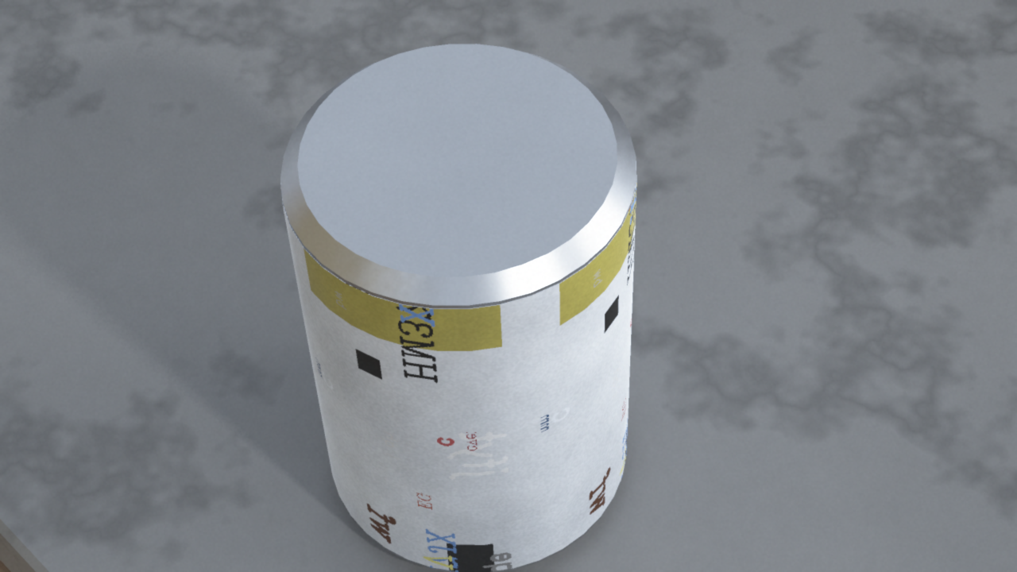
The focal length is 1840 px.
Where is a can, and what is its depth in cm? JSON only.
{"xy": [467, 299], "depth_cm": 36.0}
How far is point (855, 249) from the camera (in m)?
0.50
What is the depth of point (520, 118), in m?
0.39
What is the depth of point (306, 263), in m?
0.38
